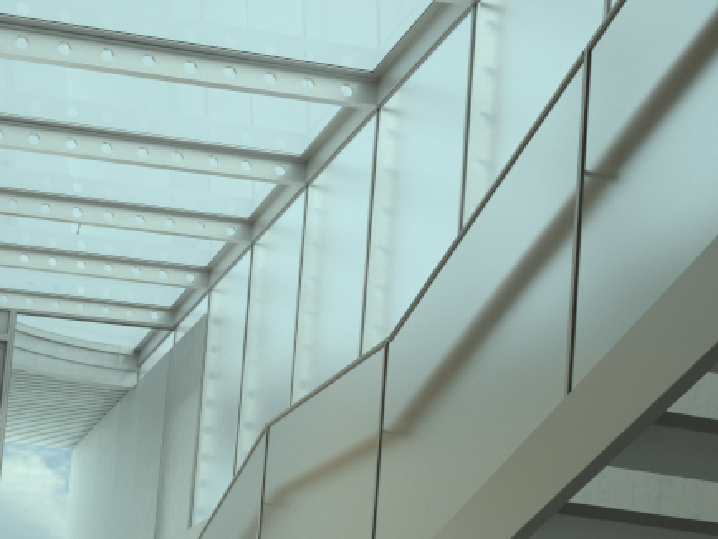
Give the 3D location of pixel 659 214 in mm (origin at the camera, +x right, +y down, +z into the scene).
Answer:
(726, -118, 3606)

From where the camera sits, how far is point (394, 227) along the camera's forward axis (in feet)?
33.8

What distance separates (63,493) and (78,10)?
24.7 ft

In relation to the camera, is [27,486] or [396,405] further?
[27,486]

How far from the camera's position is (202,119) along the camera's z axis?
39.2ft

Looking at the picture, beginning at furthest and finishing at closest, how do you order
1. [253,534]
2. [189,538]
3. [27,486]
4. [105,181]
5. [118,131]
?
[27,486], [189,538], [105,181], [118,131], [253,534]

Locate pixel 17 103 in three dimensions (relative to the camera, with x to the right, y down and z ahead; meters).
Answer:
(-2.71, -1.28, 11.63)

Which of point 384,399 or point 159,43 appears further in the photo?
point 159,43

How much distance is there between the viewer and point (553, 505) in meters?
3.79

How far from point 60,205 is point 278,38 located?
3920 millimetres

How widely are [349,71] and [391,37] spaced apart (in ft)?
1.98

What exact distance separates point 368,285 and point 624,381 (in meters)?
7.12

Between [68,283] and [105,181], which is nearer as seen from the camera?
[105,181]

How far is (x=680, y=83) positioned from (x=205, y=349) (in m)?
12.2

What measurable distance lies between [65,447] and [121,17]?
738cm

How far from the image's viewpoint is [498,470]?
13.5ft

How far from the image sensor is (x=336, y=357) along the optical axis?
11040 mm

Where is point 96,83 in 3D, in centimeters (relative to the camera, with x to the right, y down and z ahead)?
(-201, -137, 1129)

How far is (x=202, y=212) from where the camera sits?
46.1ft

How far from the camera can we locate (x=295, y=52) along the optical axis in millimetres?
10784

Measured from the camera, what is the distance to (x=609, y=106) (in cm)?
398

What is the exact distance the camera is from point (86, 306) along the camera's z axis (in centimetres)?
1697

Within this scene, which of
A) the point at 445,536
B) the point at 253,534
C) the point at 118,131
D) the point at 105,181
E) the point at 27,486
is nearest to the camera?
the point at 445,536
